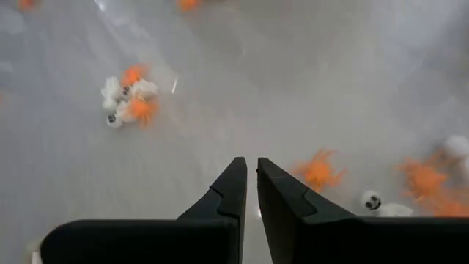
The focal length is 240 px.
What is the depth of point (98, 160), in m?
0.219
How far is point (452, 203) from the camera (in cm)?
12.8
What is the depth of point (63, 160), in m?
0.233
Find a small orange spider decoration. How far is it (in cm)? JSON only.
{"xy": [137, 70], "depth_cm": 23.9}
